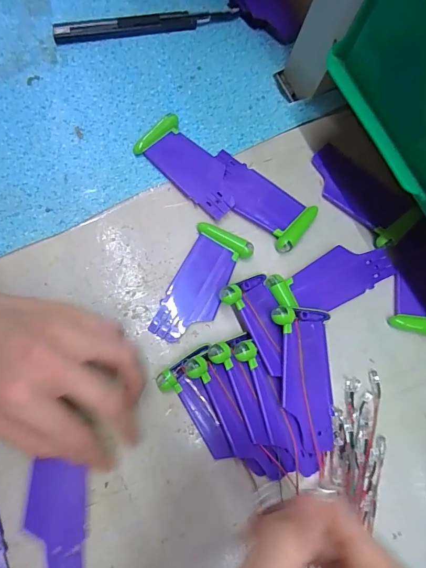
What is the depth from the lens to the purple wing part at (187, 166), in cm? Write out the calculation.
Edge pixels: (150, 128), (230, 209)
True span across the line of sight ≈ 8.9 cm
Span in the image = √((230 - 150)² + (209 - 128)²) = 114 px
Focal length ≈ 360 px
Depth = focal length × true span / span in the image = 360 × 8.9 / 114 = 28.1 cm
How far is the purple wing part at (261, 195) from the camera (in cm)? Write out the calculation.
Edge pixels: (216, 157), (315, 218)
True span across the line of sight ≈ 8.9 cm
Span in the image = √((315 - 216)² + (218 - 157)²) = 116 px
Depth = focal length × true span / span in the image = 360 × 8.9 / 116 = 27.6 cm
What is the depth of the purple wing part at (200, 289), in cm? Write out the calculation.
Edge pixels: (227, 230), (174, 342)
True span across the line of sight ≈ 8.9 cm
Span in the image = √((227 - 174)² + (342 - 230)²) = 124 px
Depth = focal length × true span / span in the image = 360 × 8.9 / 124 = 25.8 cm
